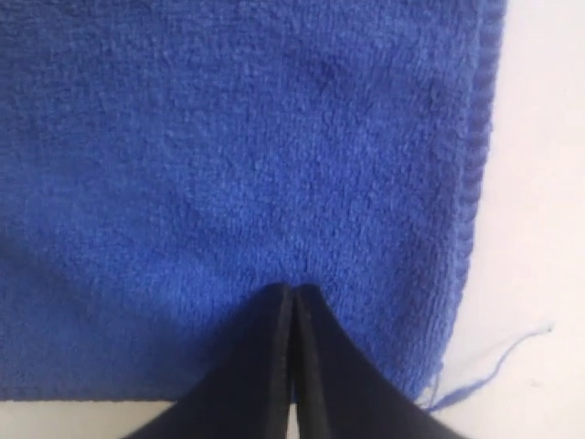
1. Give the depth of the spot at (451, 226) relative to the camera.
The camera is 11.0 cm from the spot at (451, 226).
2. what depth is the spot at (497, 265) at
About 11.8 cm.
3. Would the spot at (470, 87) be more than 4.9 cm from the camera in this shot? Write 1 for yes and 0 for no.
1
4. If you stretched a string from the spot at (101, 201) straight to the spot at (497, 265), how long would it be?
Around 10.0 cm, point to point.
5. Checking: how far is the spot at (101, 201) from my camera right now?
10.6 cm or so.
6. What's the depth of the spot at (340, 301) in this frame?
Looks like 11.5 cm.
